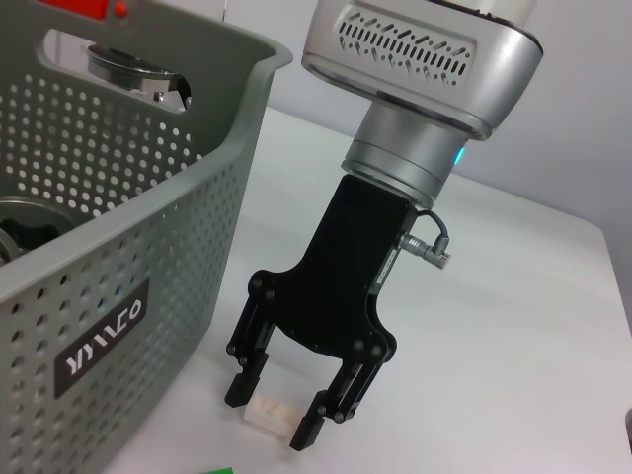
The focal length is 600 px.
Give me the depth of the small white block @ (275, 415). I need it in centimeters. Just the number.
35.3
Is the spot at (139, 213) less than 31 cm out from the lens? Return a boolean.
true
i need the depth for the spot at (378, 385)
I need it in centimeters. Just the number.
40.7
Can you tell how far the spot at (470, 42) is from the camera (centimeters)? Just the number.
23.5
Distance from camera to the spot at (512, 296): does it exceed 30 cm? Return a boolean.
true
